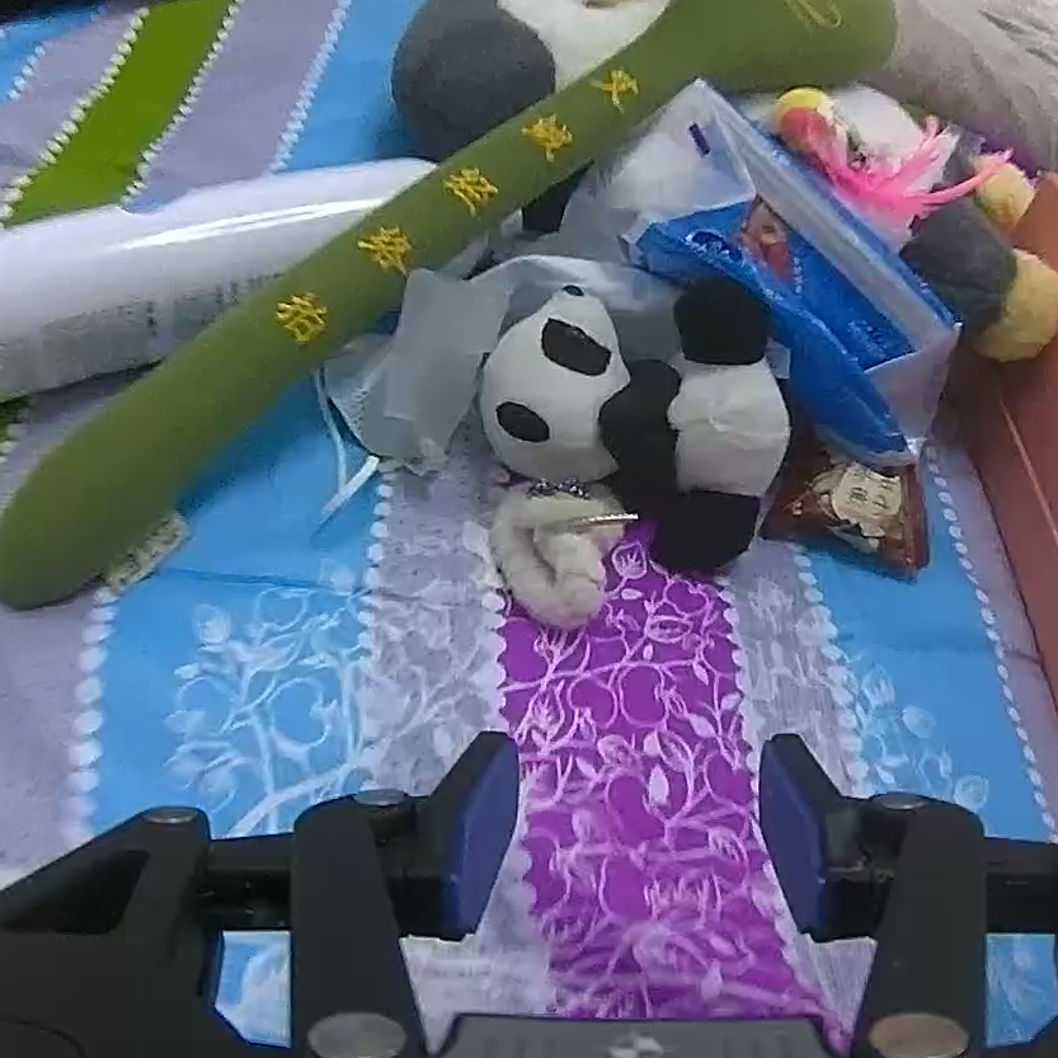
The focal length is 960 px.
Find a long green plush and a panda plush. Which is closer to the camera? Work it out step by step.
Long green plush: at (772, 3), depth ~ 35.8 cm
Panda plush: at (689, 438), depth ~ 31.8 cm
Depths: 31.8 < 35.8
Closer to the camera: panda plush
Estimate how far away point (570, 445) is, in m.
0.302
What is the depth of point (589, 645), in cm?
29.7
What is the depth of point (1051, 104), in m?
0.652
